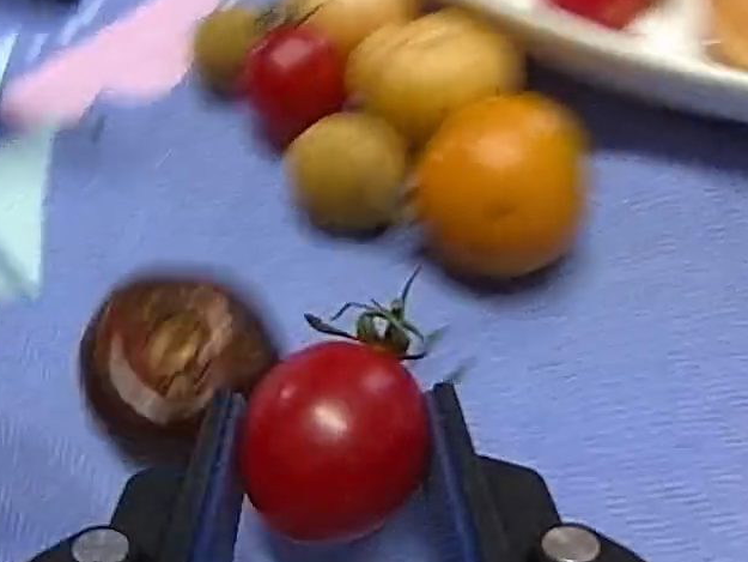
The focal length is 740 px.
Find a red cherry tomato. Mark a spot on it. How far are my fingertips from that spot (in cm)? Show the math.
Where the fingertips would meet: pixel (343, 426), depth ~ 12.9 cm
Red cherry tomato: pixel (336, 441), depth ~ 10.1 cm
Ahead = object depth - fingertip depth = 10.1 - 12.9 = -2.8 cm
Right of the fingertips ~ -0.1 cm
Down from the fingertips ~ -0.6 cm
Distance = sqrt(ahead**2 + right**2 + down**2) = sqrt((-2.8)**2 + (-0.1)**2 + (-0.6)**2) = 2.9 cm
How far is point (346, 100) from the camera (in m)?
0.188
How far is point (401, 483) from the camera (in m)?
0.104
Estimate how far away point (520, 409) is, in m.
0.145
